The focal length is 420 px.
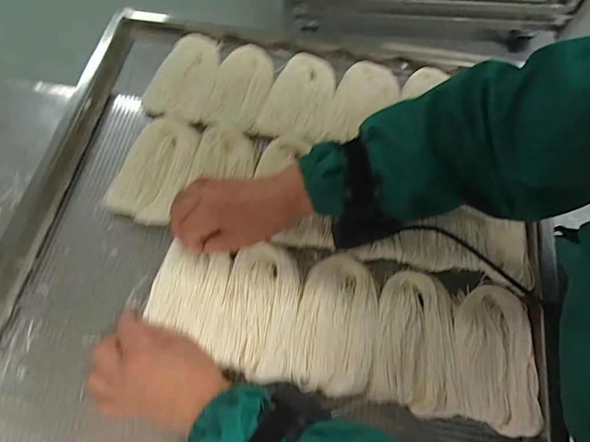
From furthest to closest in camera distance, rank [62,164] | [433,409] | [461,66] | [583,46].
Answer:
[461,66] > [62,164] > [433,409] > [583,46]

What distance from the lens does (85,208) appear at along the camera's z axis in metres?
0.498

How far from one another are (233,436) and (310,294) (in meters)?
0.167

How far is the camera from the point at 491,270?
46.4cm

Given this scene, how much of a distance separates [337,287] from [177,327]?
0.172 metres

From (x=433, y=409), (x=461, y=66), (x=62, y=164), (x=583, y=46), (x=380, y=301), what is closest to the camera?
(x=583, y=46)

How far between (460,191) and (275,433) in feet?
0.906

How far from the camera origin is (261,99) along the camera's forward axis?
561 mm

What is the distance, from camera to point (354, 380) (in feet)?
1.373

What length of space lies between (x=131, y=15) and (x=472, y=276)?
23.55 inches

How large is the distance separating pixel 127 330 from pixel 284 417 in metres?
0.174

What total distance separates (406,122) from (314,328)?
22.4 centimetres

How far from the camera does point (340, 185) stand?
1.378ft

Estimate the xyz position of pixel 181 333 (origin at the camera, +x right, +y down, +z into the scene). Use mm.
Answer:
(-113, 112, 419)

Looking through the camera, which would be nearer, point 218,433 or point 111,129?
point 218,433

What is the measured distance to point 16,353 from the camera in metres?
0.440

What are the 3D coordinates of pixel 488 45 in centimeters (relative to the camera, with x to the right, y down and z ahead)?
(70.0, -63.4, 152.9)

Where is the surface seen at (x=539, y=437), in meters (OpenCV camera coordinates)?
(0.234, 0.207, 0.405)

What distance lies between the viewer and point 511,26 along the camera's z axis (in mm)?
1455

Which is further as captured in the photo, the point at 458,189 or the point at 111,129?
the point at 111,129

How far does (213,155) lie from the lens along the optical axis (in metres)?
0.529

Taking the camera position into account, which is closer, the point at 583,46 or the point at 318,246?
the point at 583,46

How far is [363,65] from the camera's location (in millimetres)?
590
